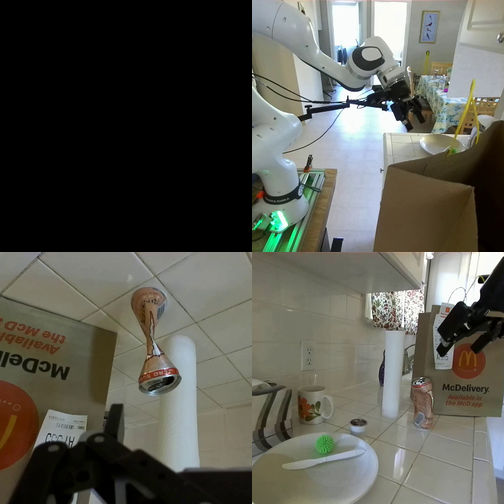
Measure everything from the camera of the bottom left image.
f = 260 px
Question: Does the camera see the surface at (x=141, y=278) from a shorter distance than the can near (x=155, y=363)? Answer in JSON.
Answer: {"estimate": false}

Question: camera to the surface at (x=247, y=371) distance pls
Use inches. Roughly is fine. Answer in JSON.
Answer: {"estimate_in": 21}

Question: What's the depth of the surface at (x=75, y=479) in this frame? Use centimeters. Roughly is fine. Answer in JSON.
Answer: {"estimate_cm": 11}

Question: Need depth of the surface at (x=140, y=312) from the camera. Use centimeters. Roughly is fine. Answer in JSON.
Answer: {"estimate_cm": 37}

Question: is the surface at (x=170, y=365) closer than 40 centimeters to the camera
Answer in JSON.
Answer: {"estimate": true}

